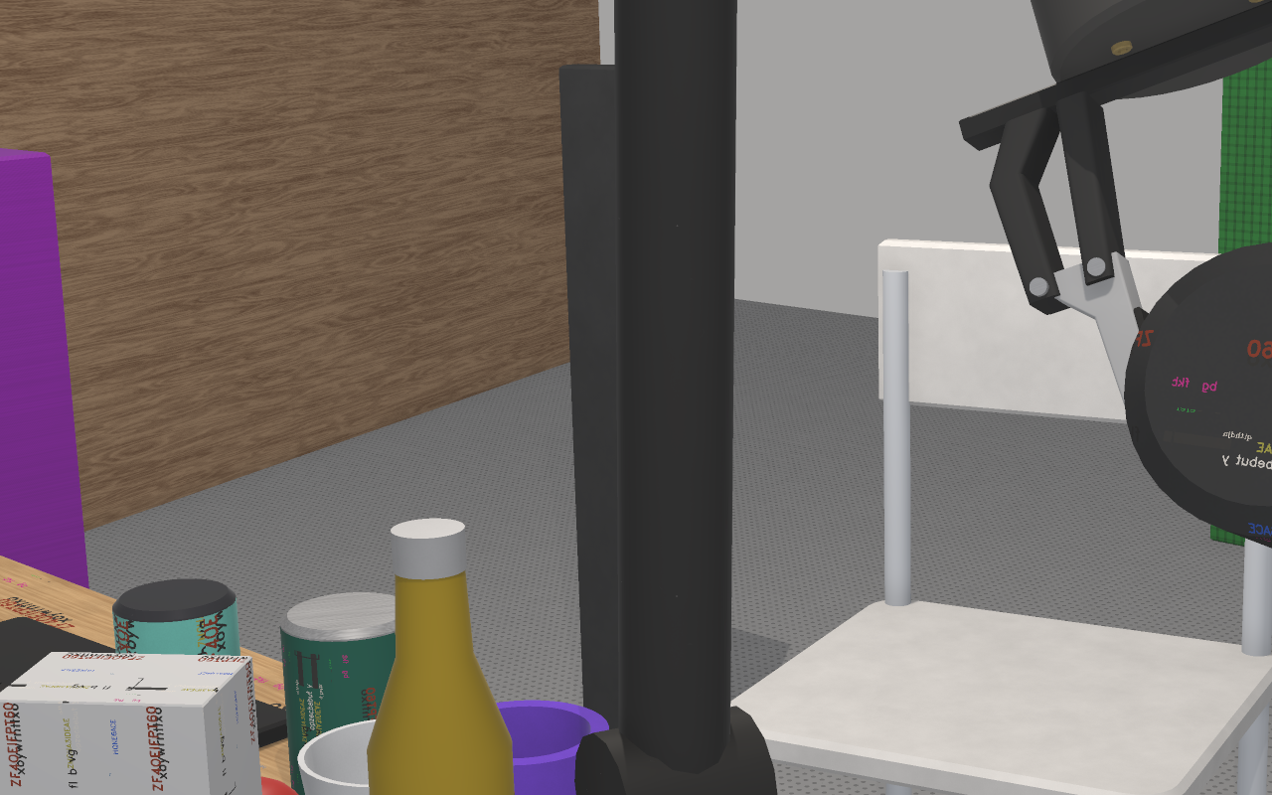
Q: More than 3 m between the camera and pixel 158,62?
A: Yep
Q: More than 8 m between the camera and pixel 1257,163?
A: Nope
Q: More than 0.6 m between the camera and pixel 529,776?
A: Yep
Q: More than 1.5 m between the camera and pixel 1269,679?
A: Yep
